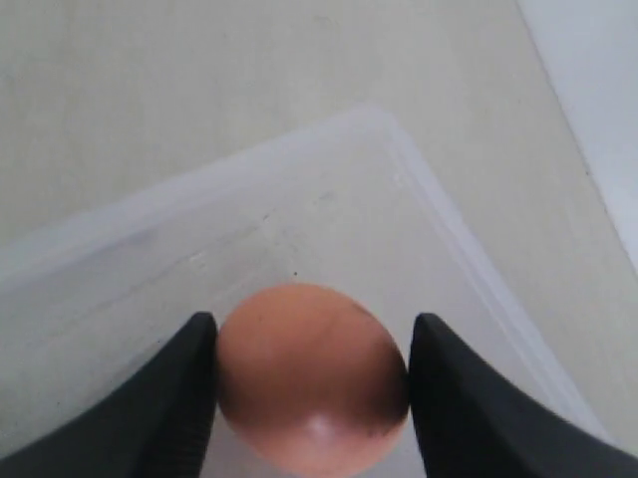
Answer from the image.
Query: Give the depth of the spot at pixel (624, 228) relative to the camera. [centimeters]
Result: 30
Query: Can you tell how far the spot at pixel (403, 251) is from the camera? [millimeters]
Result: 188
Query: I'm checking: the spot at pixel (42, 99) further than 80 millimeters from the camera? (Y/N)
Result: Y
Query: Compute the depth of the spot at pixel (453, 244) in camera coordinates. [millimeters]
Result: 206
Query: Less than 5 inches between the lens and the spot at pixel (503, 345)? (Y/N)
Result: N
